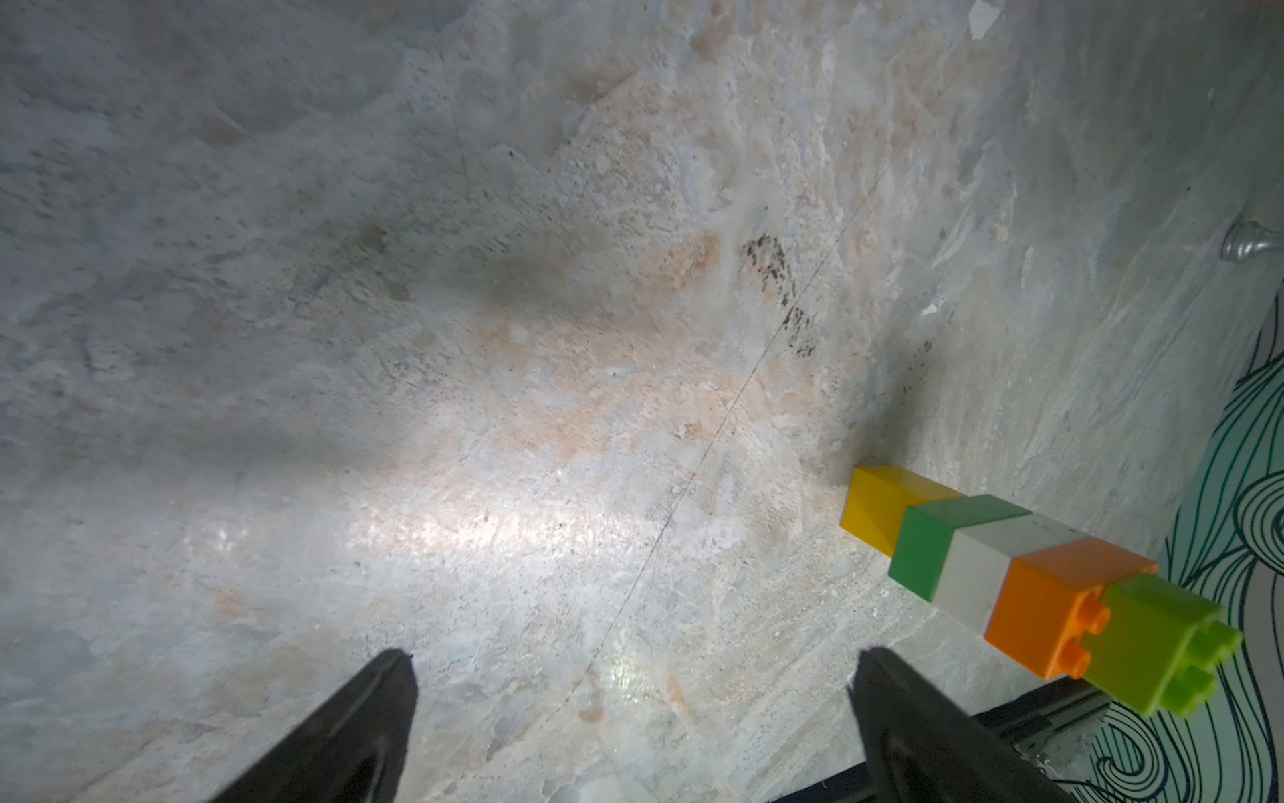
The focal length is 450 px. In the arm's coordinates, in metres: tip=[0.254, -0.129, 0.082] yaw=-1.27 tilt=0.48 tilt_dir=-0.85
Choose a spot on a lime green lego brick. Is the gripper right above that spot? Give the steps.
Lime green lego brick: at (1161, 648)
Spot straight below the gripper: (544, 508)
Error right in the image ≈ 0.161 m
Error up in the image ≈ -0.030 m
Image right, in the arm's axes = (cos(yaw), sin(yaw)) = (cos(-1.27), sin(-1.27)) = (0.296, -0.955)
Image up, in the arm's axes = (-sin(yaw), cos(yaw)) = (0.955, 0.296)
Move = error right × image right + error up × image up = 0.161 × (0.296, -0.955) + (-0.030) × (0.955, 0.296) = (0.019, -0.163) m
Goal = tip + move = (0.254, -0.129) + (0.019, -0.163) = (0.273, -0.292) m
Length of the move = √(0.019² + (-0.163)²) = 0.164 m
Lined up (within 0.02 m)? 0.164 ≥ 0.02, so no
